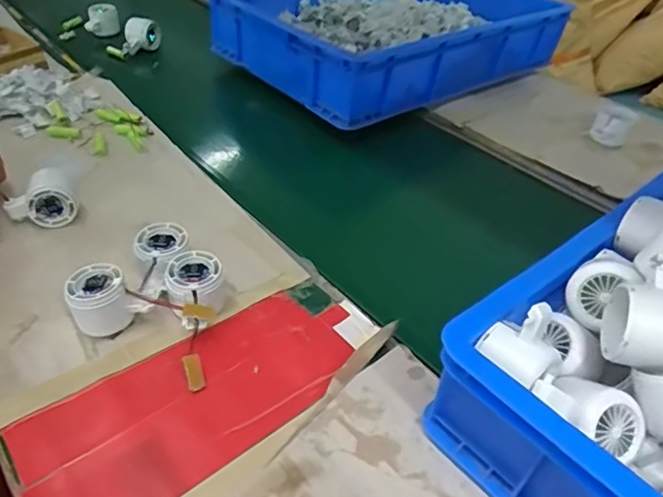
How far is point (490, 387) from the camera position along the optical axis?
390 mm

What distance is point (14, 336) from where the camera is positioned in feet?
1.663

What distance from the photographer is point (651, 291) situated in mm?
392

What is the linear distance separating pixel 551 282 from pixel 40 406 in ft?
1.498

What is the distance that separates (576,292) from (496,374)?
11.2 cm

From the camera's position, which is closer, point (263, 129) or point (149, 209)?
point (149, 209)

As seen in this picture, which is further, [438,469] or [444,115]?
[444,115]

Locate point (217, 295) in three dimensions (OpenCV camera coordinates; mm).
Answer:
(-121, 50, 559)

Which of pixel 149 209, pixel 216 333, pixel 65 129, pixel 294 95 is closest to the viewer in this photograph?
pixel 216 333

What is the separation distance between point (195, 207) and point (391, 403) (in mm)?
364

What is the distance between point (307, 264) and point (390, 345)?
14.5 cm

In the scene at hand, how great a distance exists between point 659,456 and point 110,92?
0.877 meters

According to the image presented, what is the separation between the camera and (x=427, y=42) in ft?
2.747

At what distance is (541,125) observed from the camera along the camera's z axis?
36.66 inches

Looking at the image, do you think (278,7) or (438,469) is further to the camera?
(278,7)

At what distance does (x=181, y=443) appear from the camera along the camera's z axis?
44.4cm

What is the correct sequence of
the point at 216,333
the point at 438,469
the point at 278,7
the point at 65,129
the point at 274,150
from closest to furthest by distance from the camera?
the point at 438,469, the point at 216,333, the point at 65,129, the point at 278,7, the point at 274,150

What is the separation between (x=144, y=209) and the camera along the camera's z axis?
683 millimetres

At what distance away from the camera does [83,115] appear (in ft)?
2.720

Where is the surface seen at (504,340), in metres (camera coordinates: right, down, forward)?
(0.128, 0.068, 0.407)

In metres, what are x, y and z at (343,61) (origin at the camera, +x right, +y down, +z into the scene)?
(0.016, -0.267, 0.766)

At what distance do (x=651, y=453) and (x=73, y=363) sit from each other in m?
0.481

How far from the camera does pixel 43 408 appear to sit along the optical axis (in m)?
0.459
